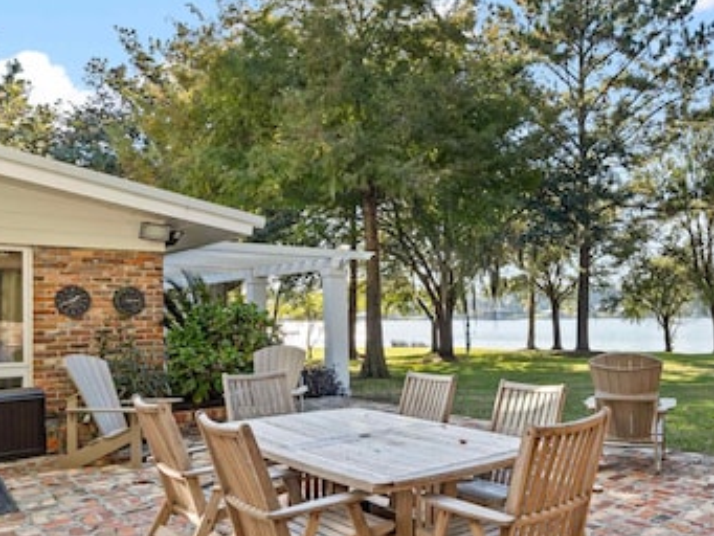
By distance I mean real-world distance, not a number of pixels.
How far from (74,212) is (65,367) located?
1683 millimetres

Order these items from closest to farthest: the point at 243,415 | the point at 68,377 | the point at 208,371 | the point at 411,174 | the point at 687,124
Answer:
the point at 243,415, the point at 68,377, the point at 208,371, the point at 411,174, the point at 687,124

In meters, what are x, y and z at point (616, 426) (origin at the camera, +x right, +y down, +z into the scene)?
(2.31, 1.40, 5.45)

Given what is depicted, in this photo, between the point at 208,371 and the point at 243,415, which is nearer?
the point at 243,415

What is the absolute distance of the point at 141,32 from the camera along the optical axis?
19.9 meters

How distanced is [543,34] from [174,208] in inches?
553

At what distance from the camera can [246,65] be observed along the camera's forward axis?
12646 millimetres

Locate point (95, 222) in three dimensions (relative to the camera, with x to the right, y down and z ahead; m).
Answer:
(-2.72, -0.44, 7.75)

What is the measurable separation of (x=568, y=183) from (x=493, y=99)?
636cm

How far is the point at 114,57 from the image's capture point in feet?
73.6

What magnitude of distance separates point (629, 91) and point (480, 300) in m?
10.2

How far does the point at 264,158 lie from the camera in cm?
1232

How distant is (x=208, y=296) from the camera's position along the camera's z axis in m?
10.3

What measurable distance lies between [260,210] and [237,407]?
11.2 metres

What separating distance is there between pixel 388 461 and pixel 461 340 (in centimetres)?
3789

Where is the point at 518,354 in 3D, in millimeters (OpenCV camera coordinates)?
(5222, 2799, 20483)

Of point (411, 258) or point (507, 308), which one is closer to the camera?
point (411, 258)

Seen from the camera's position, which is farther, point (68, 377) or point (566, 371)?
point (566, 371)

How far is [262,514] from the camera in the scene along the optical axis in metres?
2.62

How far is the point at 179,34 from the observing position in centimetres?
1593

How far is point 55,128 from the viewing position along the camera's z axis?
25047 millimetres

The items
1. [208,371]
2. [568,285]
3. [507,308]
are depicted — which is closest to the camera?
[208,371]

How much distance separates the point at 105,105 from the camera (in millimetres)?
24025
